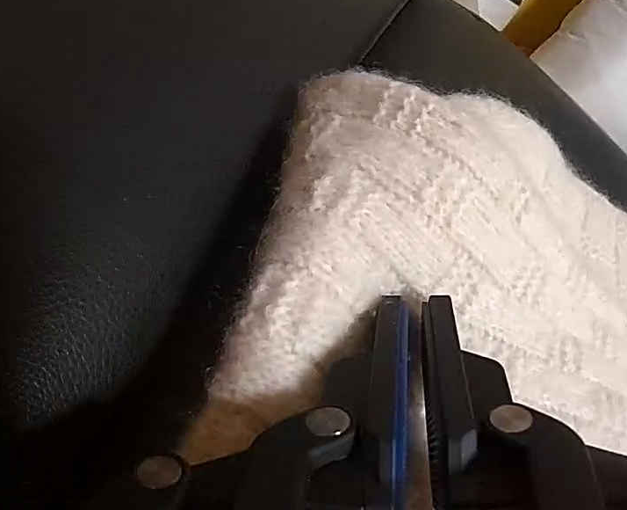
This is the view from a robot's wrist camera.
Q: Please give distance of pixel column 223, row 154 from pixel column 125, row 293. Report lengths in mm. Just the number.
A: 51
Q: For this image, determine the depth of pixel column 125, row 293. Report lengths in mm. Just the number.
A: 116
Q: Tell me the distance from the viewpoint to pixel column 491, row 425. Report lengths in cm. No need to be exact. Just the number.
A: 8
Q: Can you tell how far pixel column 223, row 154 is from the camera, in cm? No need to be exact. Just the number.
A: 15
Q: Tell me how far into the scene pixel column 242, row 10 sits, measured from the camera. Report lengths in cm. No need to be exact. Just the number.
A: 18
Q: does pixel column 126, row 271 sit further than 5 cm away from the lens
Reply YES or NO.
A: YES.
